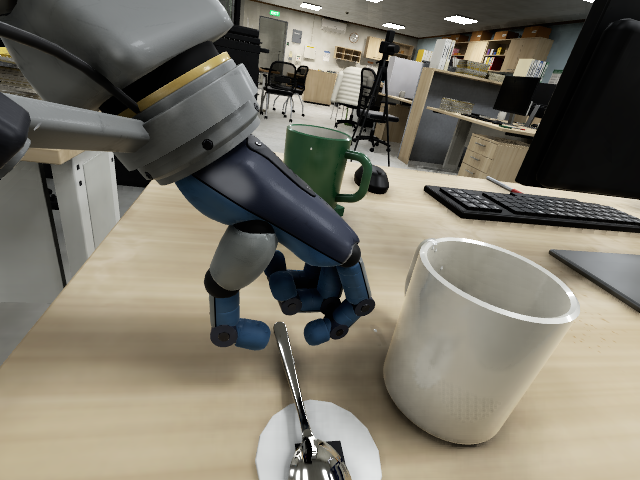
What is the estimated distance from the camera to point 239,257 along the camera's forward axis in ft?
0.490

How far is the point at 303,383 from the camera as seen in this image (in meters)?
0.209

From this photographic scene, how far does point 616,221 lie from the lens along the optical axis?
24.76 inches

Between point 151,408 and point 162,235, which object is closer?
point 151,408

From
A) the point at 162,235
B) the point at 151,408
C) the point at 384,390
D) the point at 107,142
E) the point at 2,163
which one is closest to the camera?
the point at 2,163

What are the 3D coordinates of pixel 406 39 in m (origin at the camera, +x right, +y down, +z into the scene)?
(2.956, -6.852, 11.582)

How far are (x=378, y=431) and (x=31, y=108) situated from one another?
0.202m

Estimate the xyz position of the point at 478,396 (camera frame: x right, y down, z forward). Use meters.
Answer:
(0.079, 0.078, 0.169)

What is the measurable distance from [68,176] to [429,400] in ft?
2.236

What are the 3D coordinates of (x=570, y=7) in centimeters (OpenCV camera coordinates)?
(395.6, -367.2, 535.2)

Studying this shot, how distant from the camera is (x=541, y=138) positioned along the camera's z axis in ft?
0.959

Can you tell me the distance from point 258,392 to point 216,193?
4.87 inches

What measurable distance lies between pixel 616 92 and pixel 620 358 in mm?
216

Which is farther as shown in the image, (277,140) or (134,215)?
(277,140)

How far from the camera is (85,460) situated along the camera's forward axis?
5.99 inches

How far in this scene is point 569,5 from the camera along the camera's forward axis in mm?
5266

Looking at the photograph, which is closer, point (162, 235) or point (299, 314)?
point (299, 314)

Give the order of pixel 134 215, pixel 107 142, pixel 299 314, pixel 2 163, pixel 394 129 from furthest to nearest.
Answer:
pixel 394 129 → pixel 134 215 → pixel 299 314 → pixel 107 142 → pixel 2 163

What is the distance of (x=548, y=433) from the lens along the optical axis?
0.207 m

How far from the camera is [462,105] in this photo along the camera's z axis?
148.38 inches

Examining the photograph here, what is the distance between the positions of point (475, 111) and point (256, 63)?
2.891 meters

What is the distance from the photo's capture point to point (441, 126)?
14.800ft

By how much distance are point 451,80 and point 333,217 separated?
4835 millimetres
